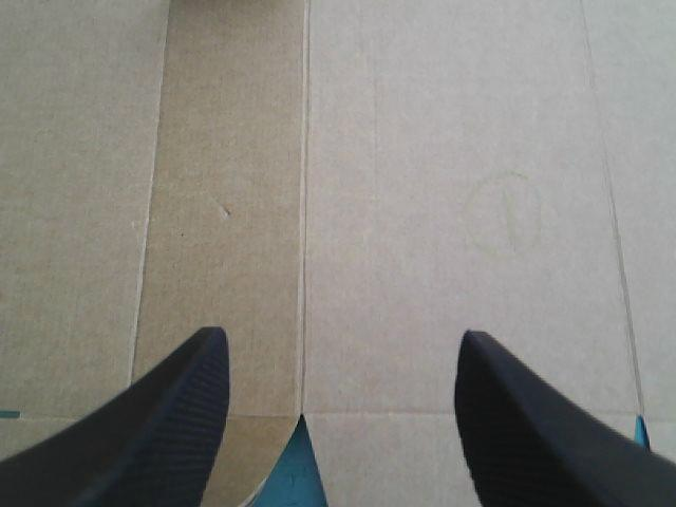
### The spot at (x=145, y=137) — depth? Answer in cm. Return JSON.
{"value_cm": 34.1}

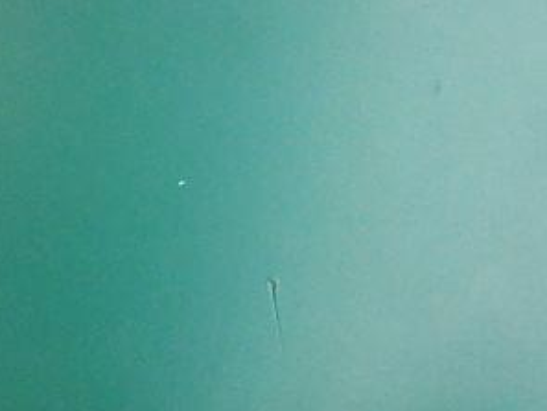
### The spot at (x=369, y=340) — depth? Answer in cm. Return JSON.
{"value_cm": 29.9}

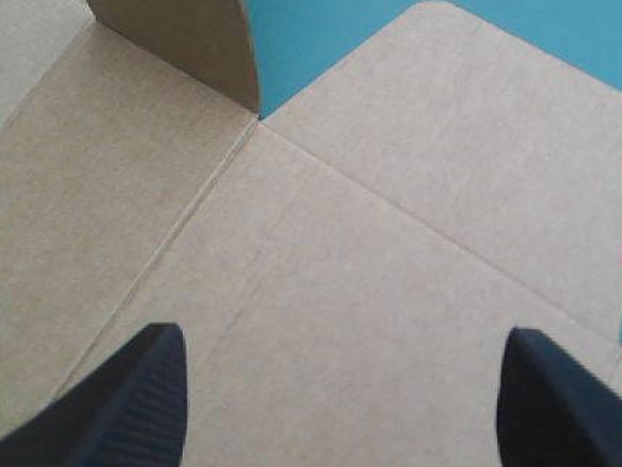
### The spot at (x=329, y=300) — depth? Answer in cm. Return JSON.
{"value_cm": 30.4}

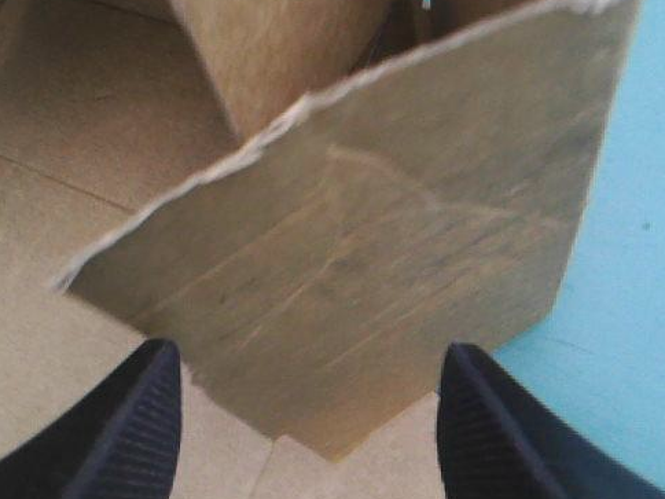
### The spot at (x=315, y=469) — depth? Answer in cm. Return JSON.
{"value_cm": 26.7}

